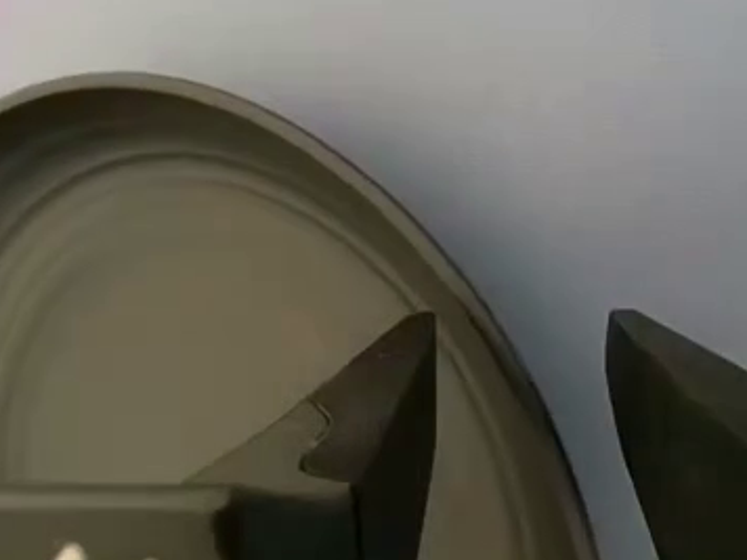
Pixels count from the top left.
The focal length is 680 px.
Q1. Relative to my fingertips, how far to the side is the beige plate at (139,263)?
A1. left: 78 millimetres

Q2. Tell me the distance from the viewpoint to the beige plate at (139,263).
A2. 146 millimetres

